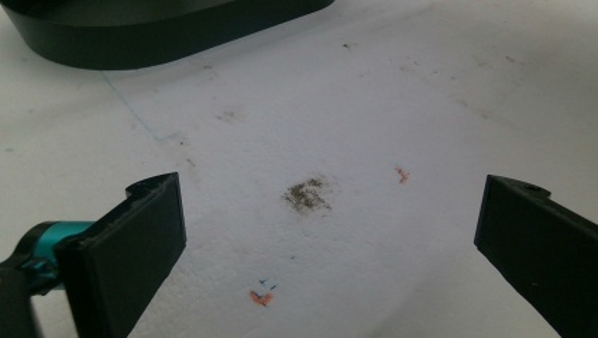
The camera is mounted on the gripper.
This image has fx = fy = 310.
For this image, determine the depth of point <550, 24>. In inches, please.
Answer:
12.9 inches.
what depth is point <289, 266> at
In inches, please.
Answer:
5.1 inches.
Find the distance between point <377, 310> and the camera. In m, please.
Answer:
0.122 metres.
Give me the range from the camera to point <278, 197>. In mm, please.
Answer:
153 millimetres.
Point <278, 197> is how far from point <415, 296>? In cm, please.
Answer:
7.5 centimetres.
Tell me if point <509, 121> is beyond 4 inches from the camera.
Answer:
Yes.
